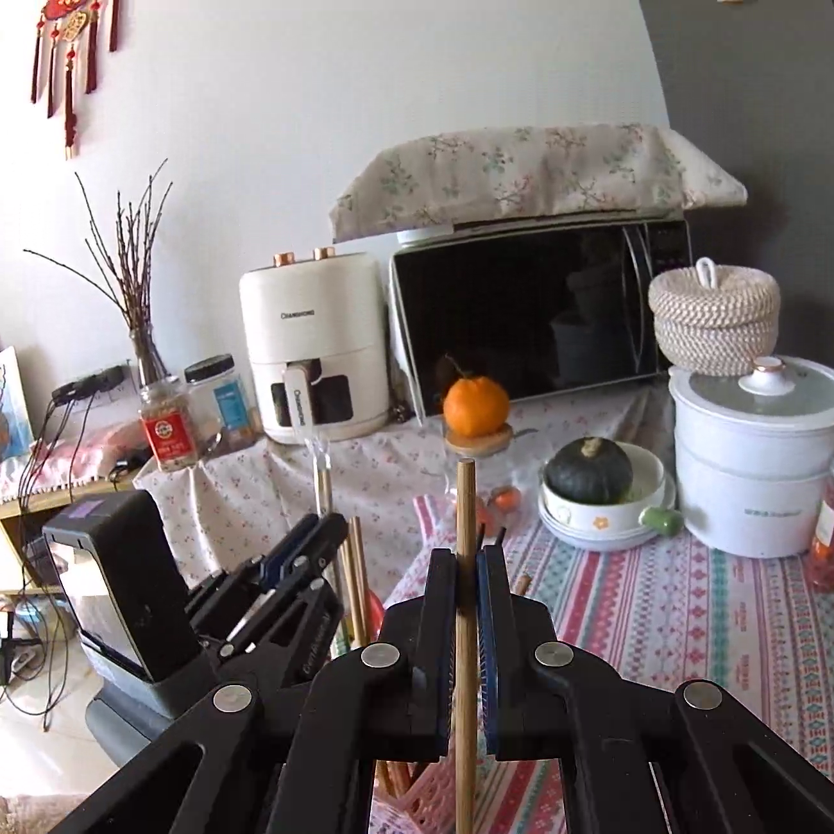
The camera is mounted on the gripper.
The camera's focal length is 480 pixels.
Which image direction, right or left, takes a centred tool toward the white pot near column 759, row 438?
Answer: Right.
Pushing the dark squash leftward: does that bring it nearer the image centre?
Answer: Yes.
